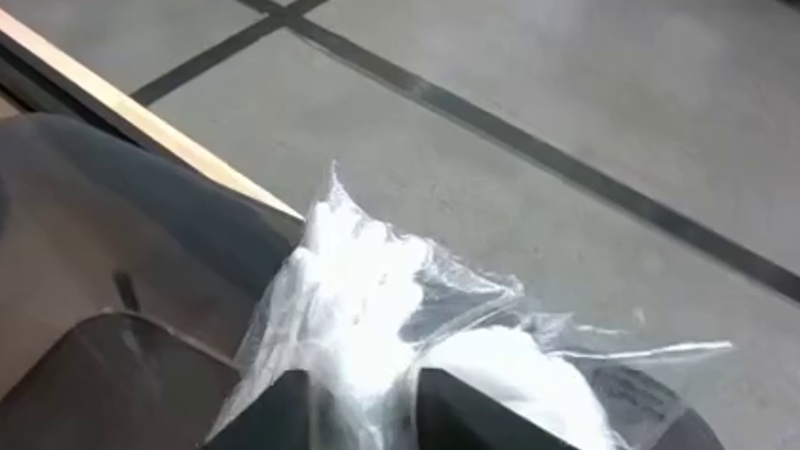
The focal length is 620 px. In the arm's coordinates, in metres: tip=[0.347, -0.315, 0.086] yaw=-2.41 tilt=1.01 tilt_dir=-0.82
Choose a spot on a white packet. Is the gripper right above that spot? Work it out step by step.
White packet: at (424, 348)
Spot straight below the gripper: (373, 401)
Error right in the image ~ 0.010 m
Error up in the image ~ 0.010 m
Image right, in the arm's axes = (cos(yaw), sin(yaw)) = (cos(-2.41), sin(-2.41)) = (-0.744, -0.668)
Image up, in the arm's axes = (-sin(yaw), cos(yaw)) = (0.668, -0.744)
Move = error right * image right + error up * image up = 0.010 * (-0.744, -0.668) + 0.010 * (0.668, -0.744) = (-0.001, -0.014) m
Goal = tip + move = (0.347, -0.315) + (-0.001, -0.014) = (0.346, -0.329) m
Length of the move = sqrt((-0.001)**2 + (-0.014)**2) = 0.014 m
Lined up (within 0.02 m)? 0.014 < 0.02, so yes
